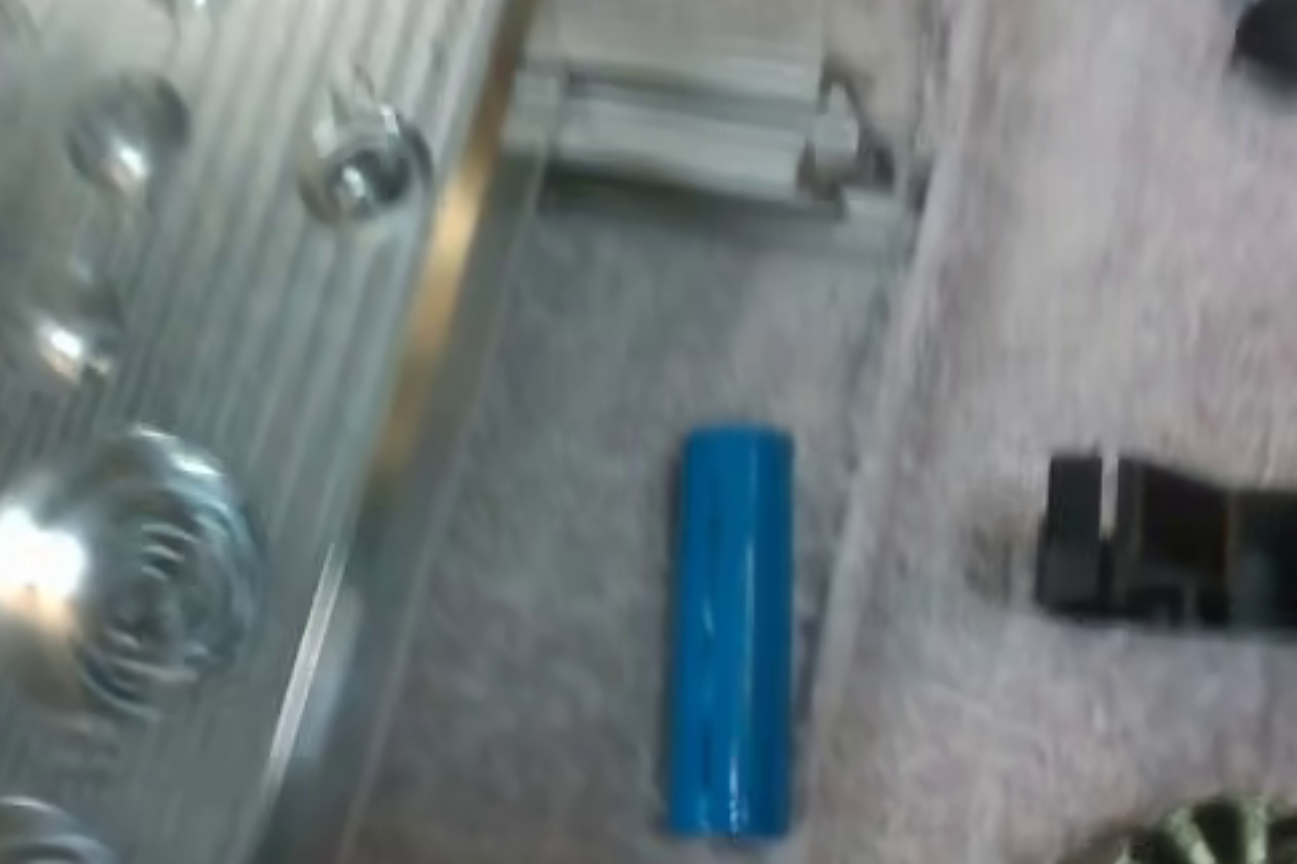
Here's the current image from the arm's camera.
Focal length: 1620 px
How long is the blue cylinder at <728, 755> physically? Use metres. 0.062 metres
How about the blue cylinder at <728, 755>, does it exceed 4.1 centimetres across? no
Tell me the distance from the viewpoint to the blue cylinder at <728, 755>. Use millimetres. 237 millimetres
